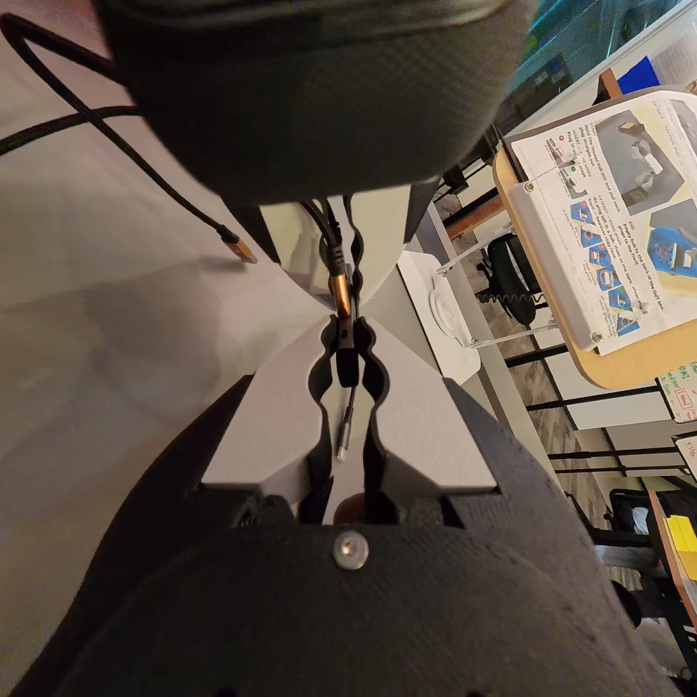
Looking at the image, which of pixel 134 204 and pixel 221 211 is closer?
pixel 134 204

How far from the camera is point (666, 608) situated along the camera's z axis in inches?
61.48

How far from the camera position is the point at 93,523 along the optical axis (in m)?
0.13

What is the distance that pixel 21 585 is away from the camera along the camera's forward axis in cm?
11.4

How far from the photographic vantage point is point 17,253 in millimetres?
145

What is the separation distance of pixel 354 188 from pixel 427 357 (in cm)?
38.1

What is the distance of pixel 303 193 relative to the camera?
0.162ft

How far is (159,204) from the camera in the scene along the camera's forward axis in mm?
206

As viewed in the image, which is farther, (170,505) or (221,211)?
(221,211)

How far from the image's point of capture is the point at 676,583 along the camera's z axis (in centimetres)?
144.4

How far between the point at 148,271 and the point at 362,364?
0.19m

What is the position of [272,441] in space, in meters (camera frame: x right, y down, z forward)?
(-0.019, 0.023, 0.073)

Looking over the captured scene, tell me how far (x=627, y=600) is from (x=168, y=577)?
123.36 inches

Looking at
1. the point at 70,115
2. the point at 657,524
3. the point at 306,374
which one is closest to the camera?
the point at 306,374

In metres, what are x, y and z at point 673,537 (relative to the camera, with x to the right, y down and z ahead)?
(1.968, 1.144, 1.774)

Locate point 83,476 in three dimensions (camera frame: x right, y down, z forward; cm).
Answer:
(-12.3, 6.0, 13.6)

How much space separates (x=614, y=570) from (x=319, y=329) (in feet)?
16.26

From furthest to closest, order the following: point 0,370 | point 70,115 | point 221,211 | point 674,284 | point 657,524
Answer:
point 657,524, point 674,284, point 221,211, point 70,115, point 0,370

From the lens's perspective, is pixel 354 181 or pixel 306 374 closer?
pixel 354 181

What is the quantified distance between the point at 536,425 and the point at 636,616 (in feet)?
5.01

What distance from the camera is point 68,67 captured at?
0.633 feet

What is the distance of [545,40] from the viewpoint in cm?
378.7

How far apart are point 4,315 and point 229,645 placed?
180 millimetres
